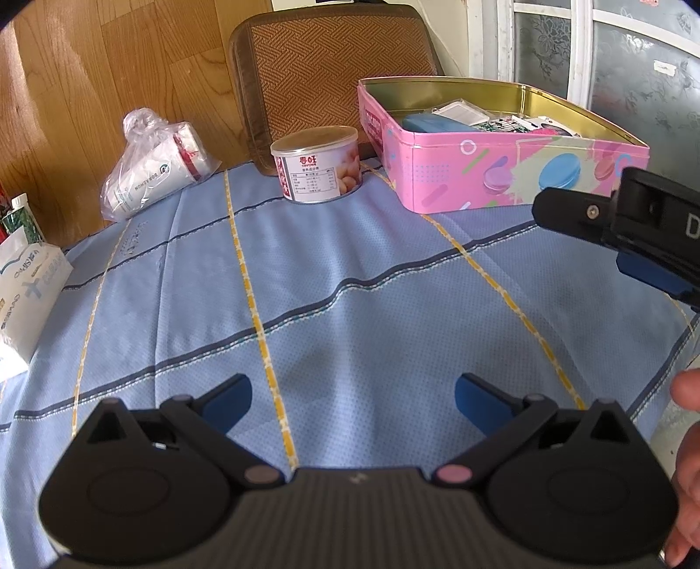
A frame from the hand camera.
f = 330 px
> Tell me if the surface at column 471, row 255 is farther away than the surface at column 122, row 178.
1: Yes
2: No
2
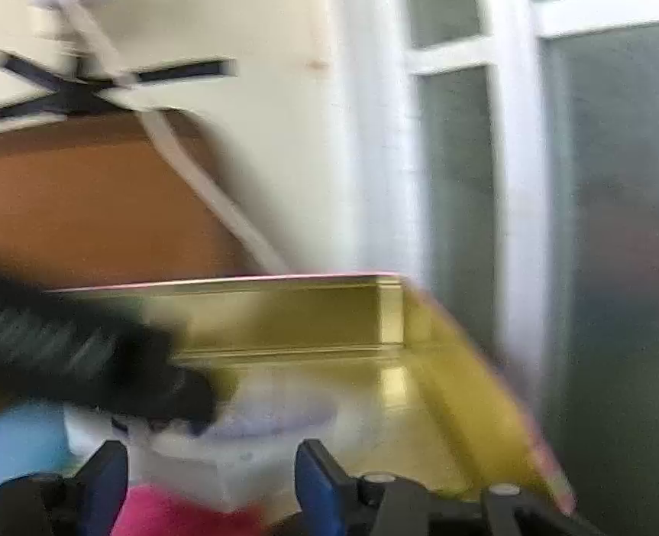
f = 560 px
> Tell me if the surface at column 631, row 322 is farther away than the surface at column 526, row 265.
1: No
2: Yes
1
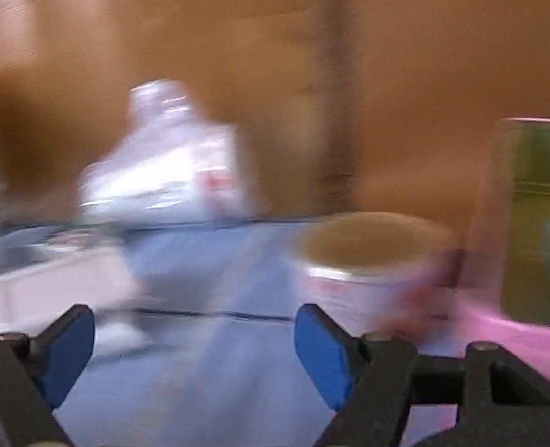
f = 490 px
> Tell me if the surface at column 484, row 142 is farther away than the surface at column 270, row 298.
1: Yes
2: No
1
